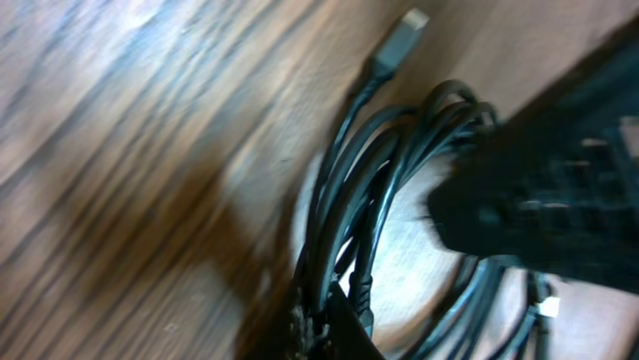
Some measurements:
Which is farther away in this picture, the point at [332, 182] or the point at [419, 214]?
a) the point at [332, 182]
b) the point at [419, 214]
b) the point at [419, 214]
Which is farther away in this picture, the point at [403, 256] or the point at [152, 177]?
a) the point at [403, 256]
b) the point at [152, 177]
a) the point at [403, 256]
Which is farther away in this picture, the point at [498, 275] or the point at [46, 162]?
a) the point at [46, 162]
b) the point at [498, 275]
b) the point at [498, 275]
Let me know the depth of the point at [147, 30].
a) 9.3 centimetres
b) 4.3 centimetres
a) 9.3 centimetres
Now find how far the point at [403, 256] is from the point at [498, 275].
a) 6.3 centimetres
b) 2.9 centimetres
a) 6.3 centimetres
